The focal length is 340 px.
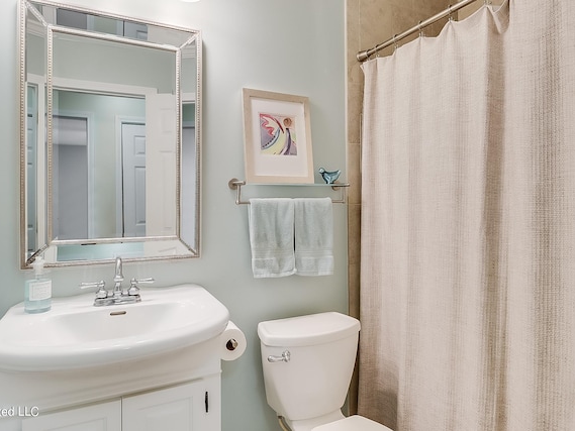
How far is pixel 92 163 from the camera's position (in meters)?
1.22

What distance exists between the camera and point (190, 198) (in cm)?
137

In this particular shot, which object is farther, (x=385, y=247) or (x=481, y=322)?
(x=385, y=247)

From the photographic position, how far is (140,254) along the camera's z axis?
4.23ft

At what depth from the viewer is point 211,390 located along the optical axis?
1.06 m

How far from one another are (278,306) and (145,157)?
0.86m

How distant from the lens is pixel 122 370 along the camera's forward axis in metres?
0.90

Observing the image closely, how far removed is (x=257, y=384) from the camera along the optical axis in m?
1.50

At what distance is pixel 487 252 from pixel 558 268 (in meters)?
0.21

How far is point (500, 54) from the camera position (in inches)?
46.1

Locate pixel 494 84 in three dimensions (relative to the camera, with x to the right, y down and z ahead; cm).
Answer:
(68, -44, 116)

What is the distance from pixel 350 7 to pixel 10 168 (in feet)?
5.38

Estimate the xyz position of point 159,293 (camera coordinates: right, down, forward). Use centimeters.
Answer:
(-48, 29, 127)

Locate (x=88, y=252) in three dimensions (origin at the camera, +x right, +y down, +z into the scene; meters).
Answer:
(-0.72, 0.14, 1.21)

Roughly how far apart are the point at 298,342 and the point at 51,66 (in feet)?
4.40

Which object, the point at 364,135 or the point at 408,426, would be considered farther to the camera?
the point at 364,135

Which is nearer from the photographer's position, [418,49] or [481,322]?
[481,322]

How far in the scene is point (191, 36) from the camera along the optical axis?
1.36m

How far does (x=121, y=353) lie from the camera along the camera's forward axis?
0.82 meters

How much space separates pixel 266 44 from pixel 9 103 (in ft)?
3.32

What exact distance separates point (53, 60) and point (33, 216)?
55cm

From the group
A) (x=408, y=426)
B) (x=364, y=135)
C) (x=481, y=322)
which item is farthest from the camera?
(x=364, y=135)

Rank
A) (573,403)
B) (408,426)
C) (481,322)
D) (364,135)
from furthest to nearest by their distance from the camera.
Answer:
(364,135), (408,426), (481,322), (573,403)
